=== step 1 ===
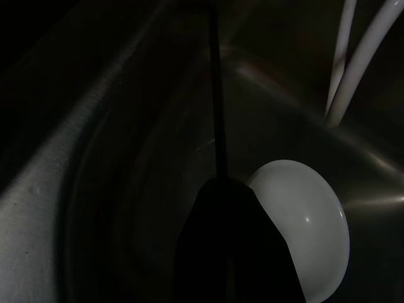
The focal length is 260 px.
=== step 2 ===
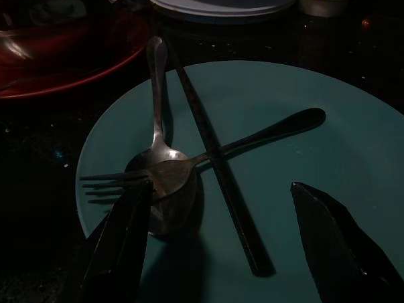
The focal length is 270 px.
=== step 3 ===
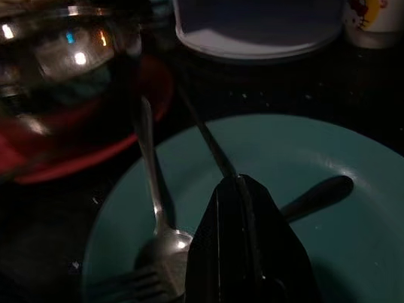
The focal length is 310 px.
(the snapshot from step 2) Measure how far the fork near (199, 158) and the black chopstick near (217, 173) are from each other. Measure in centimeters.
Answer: 1.5 cm
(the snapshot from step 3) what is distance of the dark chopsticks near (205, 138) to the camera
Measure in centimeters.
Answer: 23.8 cm
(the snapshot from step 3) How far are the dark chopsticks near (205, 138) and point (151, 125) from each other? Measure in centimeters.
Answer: 4.6 cm
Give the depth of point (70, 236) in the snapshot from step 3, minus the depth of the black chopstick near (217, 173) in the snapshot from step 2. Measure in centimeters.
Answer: 4.2 cm
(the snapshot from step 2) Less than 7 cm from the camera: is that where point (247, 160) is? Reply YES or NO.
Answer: NO
